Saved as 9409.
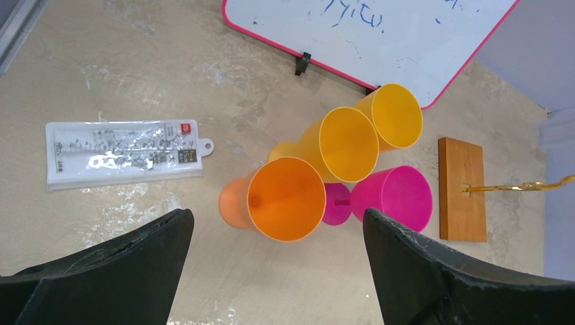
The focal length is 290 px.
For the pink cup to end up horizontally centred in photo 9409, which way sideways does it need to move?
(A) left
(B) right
(A)
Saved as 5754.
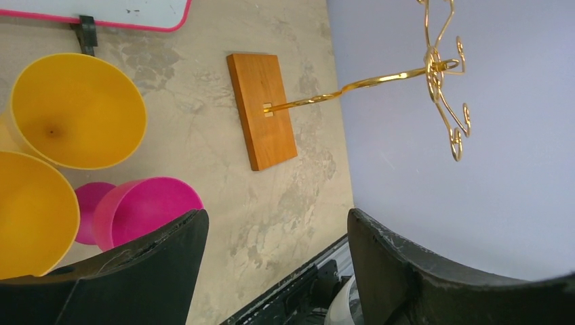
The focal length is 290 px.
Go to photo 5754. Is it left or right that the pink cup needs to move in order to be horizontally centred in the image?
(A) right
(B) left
(A)
